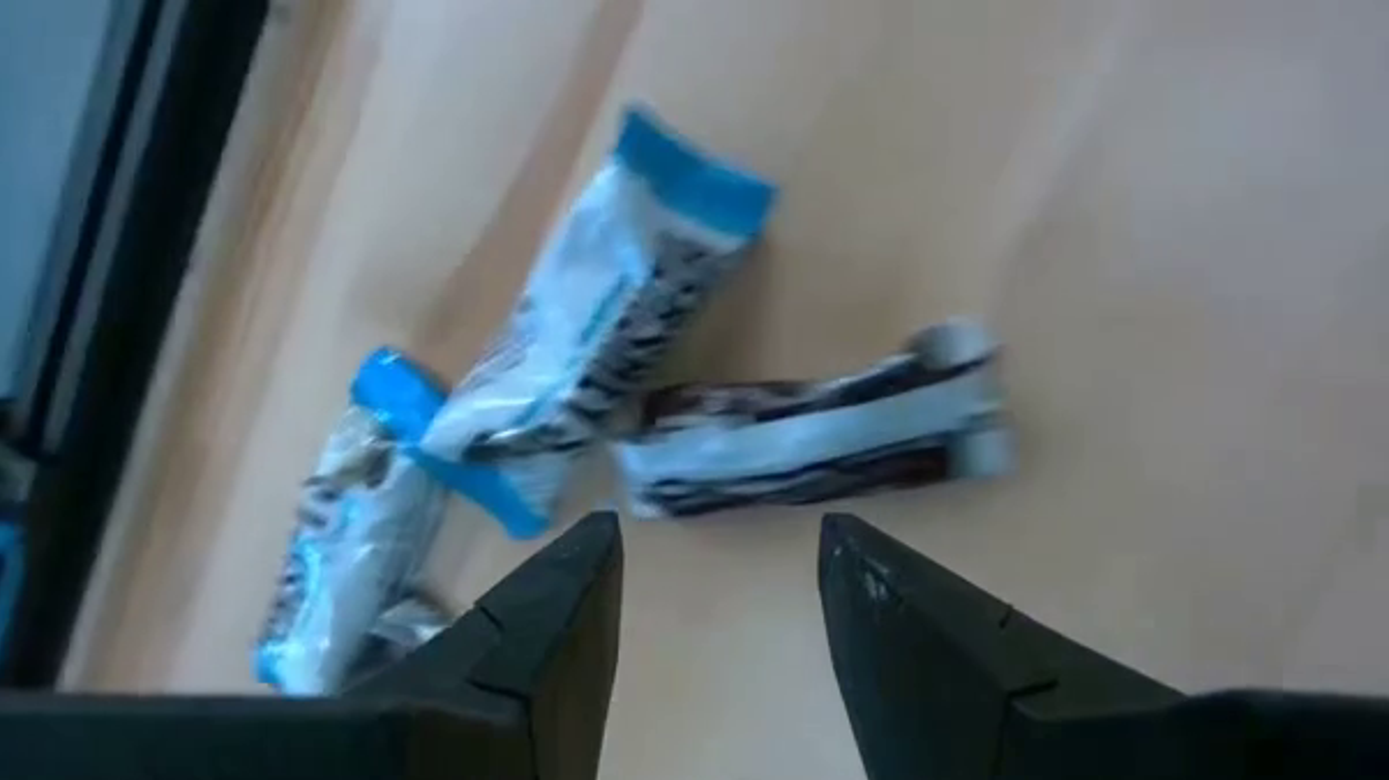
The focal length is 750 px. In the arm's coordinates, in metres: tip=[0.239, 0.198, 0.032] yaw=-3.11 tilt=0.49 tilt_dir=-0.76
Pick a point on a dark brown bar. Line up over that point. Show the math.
Dark brown bar: at (806, 437)
Spot straight below the gripper: (779, 519)
Error right in the picture ≈ 0.007 m
Error up in the picture ≈ 0.016 m
Picture right, in the arm's axes = (cos(yaw), sin(yaw)) = (cos(-3.11), sin(-3.11)) = (-1.000, -0.032)
Picture up, in the arm's axes = (-sin(yaw), cos(yaw)) = (0.032, -1.000)
Move = error right · picture right + error up · picture up = 0.007 · (-1.000, -0.032) + 0.016 · (0.032, -1.000) = (-0.006, -0.016) m
New position = tip + move = (0.239, 0.198) + (-0.006, -0.016) = (0.233, 0.182) m
Distance to move = √((-0.006)² + (-0.016)²) = 0.017 m
Lined up to begin with (within 0.02 m)? 0.017 < 0.02, so yes
